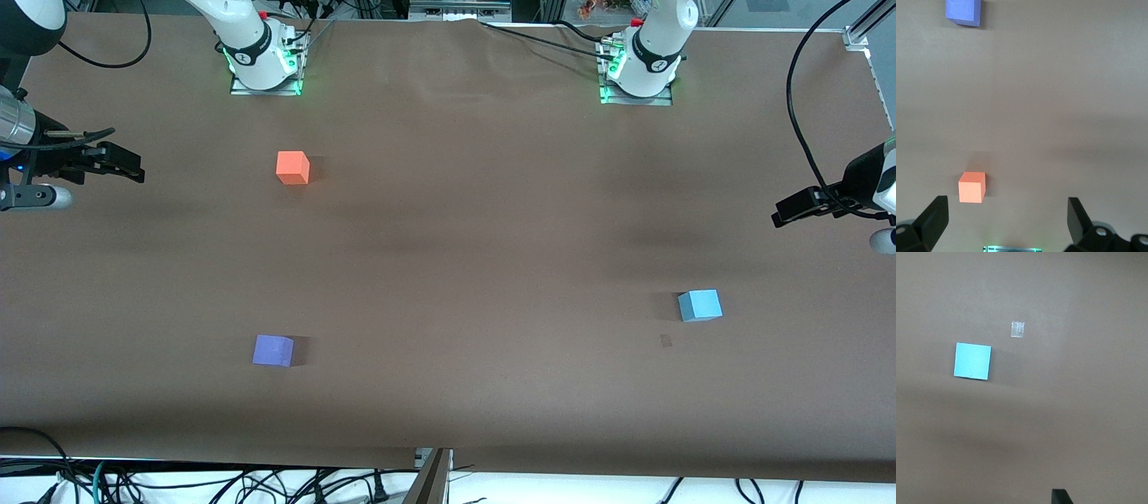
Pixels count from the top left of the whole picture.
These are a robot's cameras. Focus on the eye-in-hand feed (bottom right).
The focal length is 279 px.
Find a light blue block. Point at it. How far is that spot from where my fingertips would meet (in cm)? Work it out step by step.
Where the fingertips would meet: at (970, 494), depth ~ 16.4 cm
Light blue block: at (973, 360), depth ~ 53.5 cm
Forward = object depth - fingertip depth = 53.5 - 16.4 = 37.1 cm
Right of the fingertips ~ -1.8 cm
Down from the fingertips ~ -11.6 cm
Total distance = sqrt(forward**2 + right**2 + down**2) = sqrt(37.1**2 + (-1.8)**2 + (-11.6)**2) = 38.9 cm
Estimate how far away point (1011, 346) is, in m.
0.56
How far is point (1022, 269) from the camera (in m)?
0.53
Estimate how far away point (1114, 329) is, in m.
0.55
